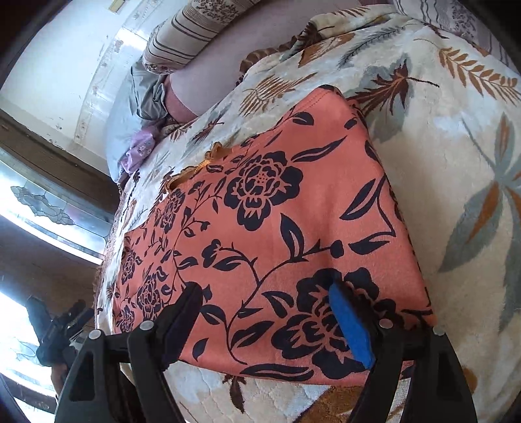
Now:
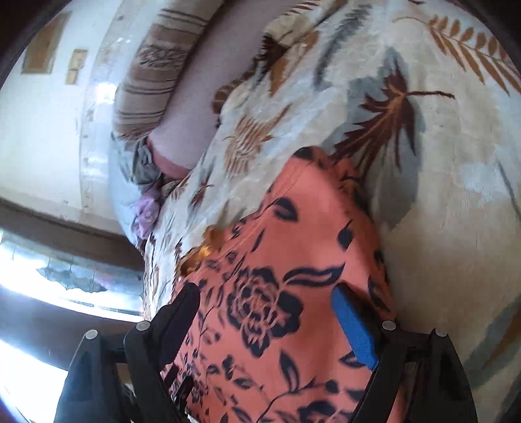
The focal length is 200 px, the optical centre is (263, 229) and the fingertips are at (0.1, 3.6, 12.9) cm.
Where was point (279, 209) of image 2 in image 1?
[298, 118]
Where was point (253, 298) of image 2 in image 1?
[258, 175]
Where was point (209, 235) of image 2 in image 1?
[215, 149]
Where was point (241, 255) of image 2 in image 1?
[251, 153]
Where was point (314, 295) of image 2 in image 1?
[313, 166]
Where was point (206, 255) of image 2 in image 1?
[208, 164]
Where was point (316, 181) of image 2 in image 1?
[333, 102]
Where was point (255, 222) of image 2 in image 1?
[270, 132]
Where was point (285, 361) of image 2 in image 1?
[284, 227]
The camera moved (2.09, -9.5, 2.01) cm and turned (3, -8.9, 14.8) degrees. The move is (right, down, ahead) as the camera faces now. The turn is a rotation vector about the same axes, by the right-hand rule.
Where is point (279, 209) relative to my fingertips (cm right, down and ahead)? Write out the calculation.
Same point in image 1: (298, 118)
Lens distortion: too large to triangulate
Depth ≈ 15.8 cm
Right of the camera = (x - centre x) * depth / focal length = (279 - 263) * 15.8 / 200 = 1.3 cm
Down from the camera = (y - centre y) * depth / focal length = (209 - 229) * 15.8 / 200 = -1.6 cm
Offset = (right, down, depth) - fingertips = (1.3, -1.6, 15.8) - (0.1, 3.6, 12.9) = (1.2, -5.2, 2.9) cm
Between the fingers? no
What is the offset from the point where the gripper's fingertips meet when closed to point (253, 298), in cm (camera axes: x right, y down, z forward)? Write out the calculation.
Same point in image 1: (258, 175)
Lens distortion: small
Without the rotation = (258, 175) rotated by (-3, 8.9, -14.8) degrees = (277, 185)
Disparity in y = 185 - 298 = -113 px
Pixels from centre = 185 - 229 = -44 px
Depth = (focal length * move down - pixels from centre * move ahead) / disparity = (200 * (-9.5) - (-44) * 2.01) / (-113) = (-1900 - (-88.44)) / (-113) = -1811.56 / (-113) = 16.0 cm
Right of the camera ≈ -0.9 cm
Down from the camera ≈ 5.8 cm
Offset = (right, down, depth) - fingertips = (-0.9, 5.8, 16.0) - (0.1, 3.6, 12.9) = (-1.0, 2.2, 3.1) cm
Between the fingers? no
